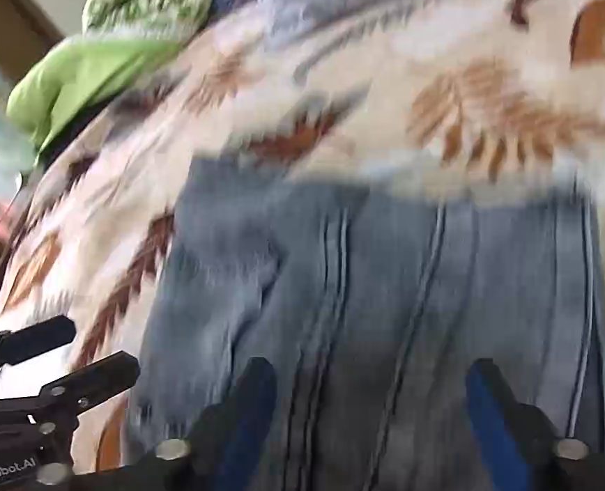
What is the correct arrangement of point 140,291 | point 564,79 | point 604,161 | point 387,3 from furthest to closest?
point 387,3, point 140,291, point 564,79, point 604,161

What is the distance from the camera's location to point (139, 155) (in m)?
0.534

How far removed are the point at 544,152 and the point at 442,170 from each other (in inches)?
2.61

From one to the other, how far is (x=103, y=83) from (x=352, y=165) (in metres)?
0.544

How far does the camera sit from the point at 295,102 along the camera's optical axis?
1.349 feet

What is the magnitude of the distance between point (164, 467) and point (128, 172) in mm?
514

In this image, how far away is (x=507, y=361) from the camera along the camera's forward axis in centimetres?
14.1

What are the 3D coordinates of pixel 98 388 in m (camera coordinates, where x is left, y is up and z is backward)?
(0.097, -0.065, -0.176)

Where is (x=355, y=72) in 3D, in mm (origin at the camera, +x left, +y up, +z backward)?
(-47, 169, -392)

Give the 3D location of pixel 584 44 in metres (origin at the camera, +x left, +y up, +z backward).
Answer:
(-0.223, 0.169, -0.265)

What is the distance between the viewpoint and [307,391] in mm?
165

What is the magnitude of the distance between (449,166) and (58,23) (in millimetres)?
1338

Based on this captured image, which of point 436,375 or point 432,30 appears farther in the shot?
point 432,30

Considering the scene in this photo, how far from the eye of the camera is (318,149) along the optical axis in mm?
343

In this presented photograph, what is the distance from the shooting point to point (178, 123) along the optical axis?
1.700 feet

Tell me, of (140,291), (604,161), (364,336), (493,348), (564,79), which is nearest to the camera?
(493,348)

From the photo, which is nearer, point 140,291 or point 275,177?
point 275,177

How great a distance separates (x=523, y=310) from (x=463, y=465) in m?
0.064

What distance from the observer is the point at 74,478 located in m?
0.071

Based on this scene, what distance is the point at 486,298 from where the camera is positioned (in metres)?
0.158

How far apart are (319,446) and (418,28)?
396mm

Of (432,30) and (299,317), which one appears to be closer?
(299,317)

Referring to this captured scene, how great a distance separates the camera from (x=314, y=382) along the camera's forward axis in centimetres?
16.6
